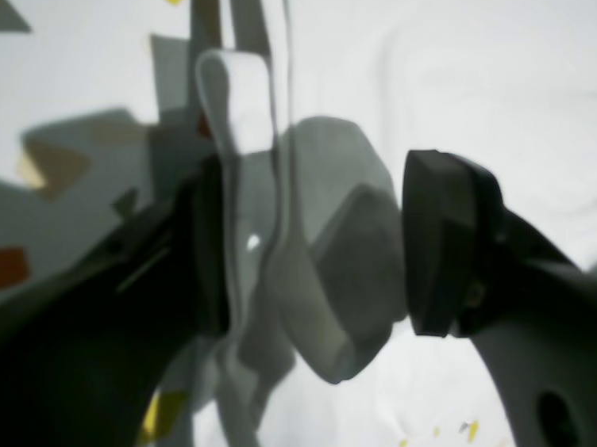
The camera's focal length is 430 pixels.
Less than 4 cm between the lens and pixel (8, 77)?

no

